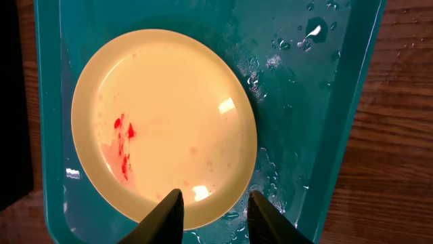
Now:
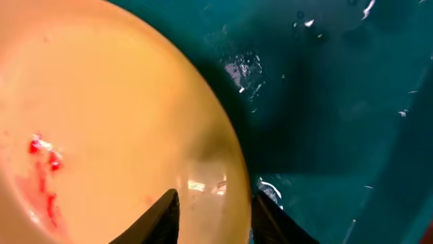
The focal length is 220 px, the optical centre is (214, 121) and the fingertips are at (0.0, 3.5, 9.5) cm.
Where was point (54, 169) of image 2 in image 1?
[130, 136]
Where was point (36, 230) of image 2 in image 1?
[114, 181]
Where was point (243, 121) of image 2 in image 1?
[254, 104]
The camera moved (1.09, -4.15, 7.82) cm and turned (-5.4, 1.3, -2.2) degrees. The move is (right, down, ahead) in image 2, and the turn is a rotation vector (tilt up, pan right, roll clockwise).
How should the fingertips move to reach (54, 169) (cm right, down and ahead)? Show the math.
Match in image 1: (130, 136)
Lens distortion: small
Corrected for the turn = (130, 136) rotated by (5.4, -1.3, 2.2) degrees = (124, 112)
Shift in x = 124 - 54 = 70 px
Pixels from centre = 124 - 214 = -90 px
Depth = (focal length * move right - pixels from centre * move ahead) / shift = (220 * 1.09 - (-90) * 7.82) / 70 = (239.8 - (-703.8)) / 70 = 943.6 / 70 = 13.5 cm
Right of the camera = (x - centre x) * depth / focal length = (54 - 214) * 13.5 / 220 = -9.8 cm
Down from the camera = (y - centre y) * depth / focal length = (169 - 121) * 13.5 / 220 = 2.9 cm
From the fingertips = (right, down, depth) - fingertips = (-9.8, 2.9, 13.5) - (0.0, 3.5, 9.5) = (-9.8, -0.6, 4.0) cm
Between the fingers? no
